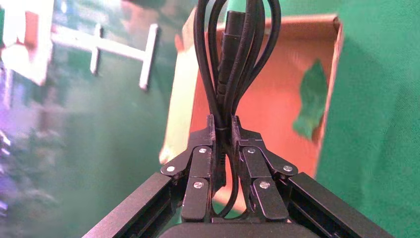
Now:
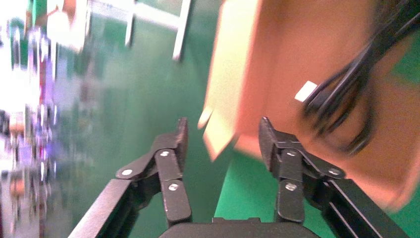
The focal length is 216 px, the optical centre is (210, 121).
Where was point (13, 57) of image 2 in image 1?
out of view
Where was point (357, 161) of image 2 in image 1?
hidden
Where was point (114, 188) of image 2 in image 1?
on the gripper
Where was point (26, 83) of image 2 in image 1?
out of view
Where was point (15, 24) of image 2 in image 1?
out of view
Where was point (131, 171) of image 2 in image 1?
on the gripper
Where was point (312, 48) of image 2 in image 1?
hidden
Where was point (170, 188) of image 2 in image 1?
on the gripper
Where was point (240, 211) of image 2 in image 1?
out of view
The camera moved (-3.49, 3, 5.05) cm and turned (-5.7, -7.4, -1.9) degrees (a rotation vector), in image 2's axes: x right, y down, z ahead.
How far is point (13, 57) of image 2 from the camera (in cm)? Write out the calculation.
In image 1: out of view, so can't triangulate
Depth ≈ 259.8 cm
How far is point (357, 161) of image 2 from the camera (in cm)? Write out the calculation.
In image 1: hidden, so can't triangulate
Depth ≈ 24.0 cm
